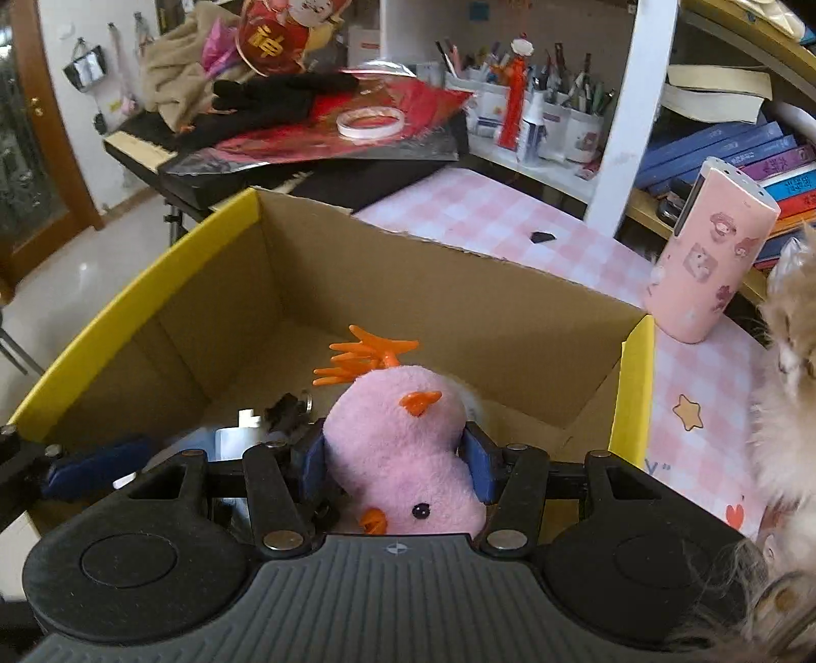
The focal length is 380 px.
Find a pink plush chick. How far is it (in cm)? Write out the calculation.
Pixel: (392, 433)
Edges: (328, 464), (460, 436)
Apparent size = √((460 − 328)² + (464 − 436)²) = 135 px
Real size ≈ 4.3 cm
Distance = focal length × real size / apparent size = 380 × 4.3 / 135 = 12.1 cm
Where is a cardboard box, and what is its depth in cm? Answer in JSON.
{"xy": [228, 325], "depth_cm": 23.1}
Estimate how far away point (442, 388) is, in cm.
12.4
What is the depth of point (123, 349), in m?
0.160
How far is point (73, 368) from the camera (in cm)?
13.4
